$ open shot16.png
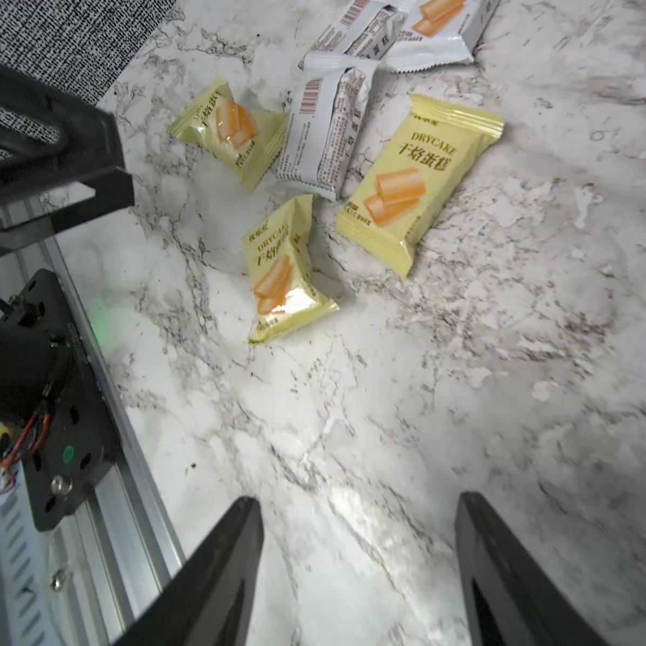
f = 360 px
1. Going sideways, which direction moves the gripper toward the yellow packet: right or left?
right
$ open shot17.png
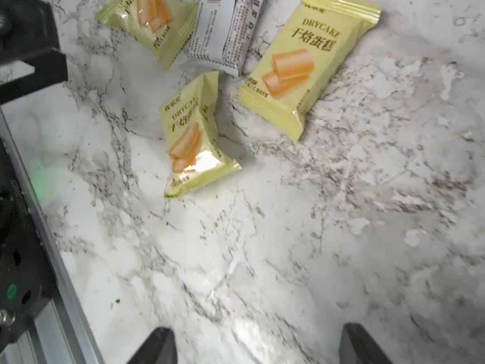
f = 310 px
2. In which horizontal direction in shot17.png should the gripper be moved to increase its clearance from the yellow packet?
left
